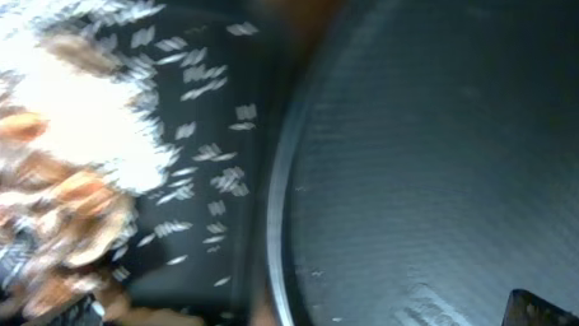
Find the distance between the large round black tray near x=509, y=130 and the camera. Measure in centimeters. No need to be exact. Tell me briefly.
About 20cm.

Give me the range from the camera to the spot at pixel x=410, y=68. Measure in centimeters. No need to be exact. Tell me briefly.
About 19cm from the camera.

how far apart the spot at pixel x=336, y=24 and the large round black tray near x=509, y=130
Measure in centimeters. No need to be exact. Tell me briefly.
About 10cm.

